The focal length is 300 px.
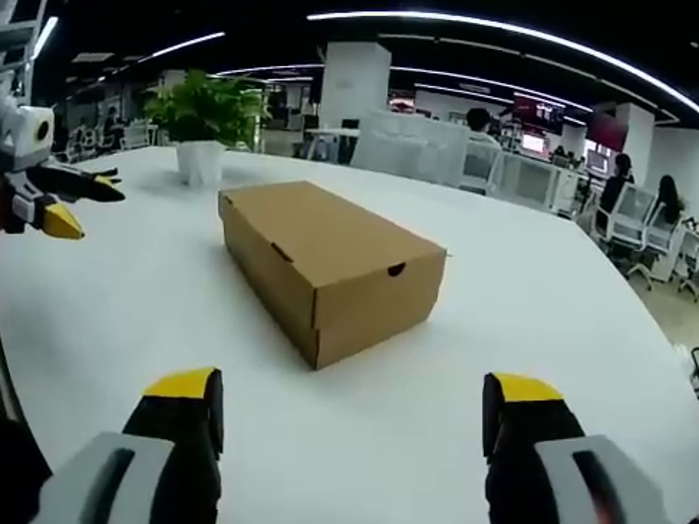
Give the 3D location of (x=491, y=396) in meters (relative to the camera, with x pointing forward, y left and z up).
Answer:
(0.095, -0.053, -0.051)

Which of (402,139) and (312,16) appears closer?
(402,139)

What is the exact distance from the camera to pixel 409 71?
4.535 m

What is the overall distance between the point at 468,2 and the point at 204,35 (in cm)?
401.5

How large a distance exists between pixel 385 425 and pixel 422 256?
6.19 inches

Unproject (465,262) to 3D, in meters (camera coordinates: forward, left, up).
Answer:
(0.494, -0.201, -0.002)

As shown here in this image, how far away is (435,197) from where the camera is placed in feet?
2.811

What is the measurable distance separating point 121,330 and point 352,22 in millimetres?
4962

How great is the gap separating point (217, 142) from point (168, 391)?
0.778 m

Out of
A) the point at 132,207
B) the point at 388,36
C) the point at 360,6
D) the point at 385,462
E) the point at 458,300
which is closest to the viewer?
the point at 385,462

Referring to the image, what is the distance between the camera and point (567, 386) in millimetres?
250

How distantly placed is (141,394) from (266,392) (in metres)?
0.114

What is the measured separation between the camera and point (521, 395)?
82 millimetres

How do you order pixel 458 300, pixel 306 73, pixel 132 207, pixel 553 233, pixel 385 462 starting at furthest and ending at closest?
pixel 306 73 > pixel 553 233 > pixel 132 207 > pixel 458 300 > pixel 385 462

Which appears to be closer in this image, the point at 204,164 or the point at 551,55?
the point at 204,164

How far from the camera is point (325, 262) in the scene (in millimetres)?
251

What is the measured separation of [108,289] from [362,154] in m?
1.080

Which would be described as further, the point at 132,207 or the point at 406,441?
the point at 132,207

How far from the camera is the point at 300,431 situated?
8.10 inches

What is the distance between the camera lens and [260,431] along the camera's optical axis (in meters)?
0.199

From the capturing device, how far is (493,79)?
4.317m

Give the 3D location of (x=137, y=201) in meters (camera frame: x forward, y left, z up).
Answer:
(0.594, 0.520, 0.139)

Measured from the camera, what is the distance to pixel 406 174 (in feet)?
3.768
